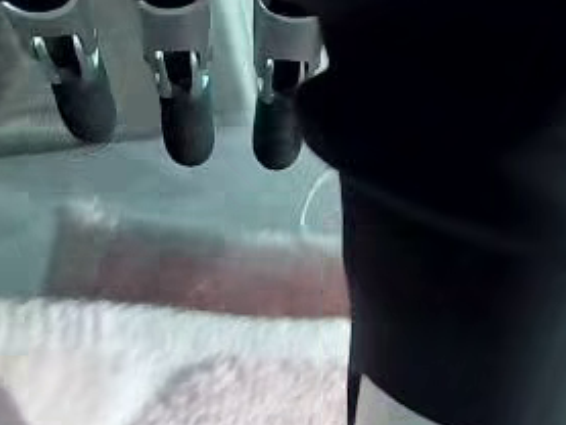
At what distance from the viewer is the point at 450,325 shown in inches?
2.59

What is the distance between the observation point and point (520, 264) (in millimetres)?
58

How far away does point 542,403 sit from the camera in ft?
0.217

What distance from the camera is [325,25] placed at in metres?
0.065

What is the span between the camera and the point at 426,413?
0.073 m

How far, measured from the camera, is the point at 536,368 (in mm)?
64

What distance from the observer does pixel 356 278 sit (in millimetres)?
73

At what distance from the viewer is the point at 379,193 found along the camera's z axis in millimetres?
63
